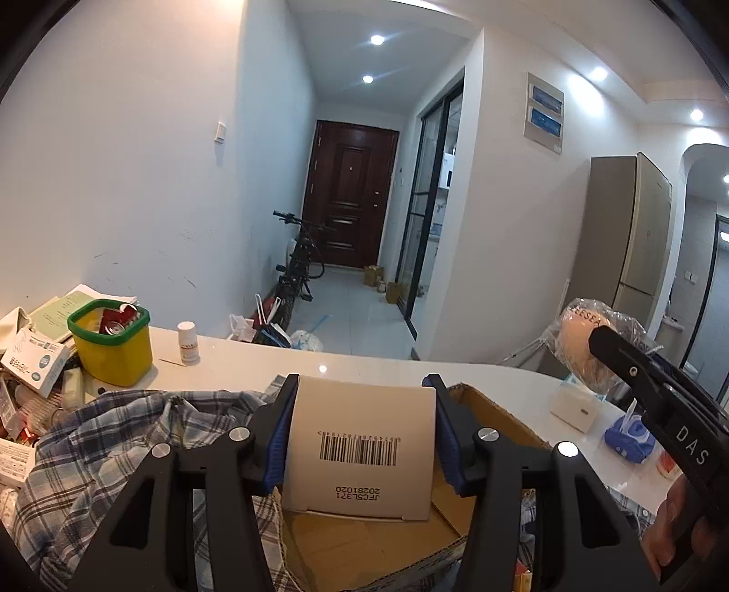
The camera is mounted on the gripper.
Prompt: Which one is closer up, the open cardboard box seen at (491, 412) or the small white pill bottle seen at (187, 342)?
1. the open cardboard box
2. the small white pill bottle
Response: 1

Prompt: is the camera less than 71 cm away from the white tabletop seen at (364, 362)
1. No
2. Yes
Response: 2

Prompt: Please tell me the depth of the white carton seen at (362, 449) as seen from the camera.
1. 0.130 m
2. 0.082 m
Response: 2

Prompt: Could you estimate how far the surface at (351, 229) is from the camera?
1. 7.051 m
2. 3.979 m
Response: 2

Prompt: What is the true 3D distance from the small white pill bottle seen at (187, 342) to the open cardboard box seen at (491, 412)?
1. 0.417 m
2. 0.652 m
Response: 1

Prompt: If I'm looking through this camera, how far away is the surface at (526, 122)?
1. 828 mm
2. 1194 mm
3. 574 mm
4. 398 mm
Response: 2

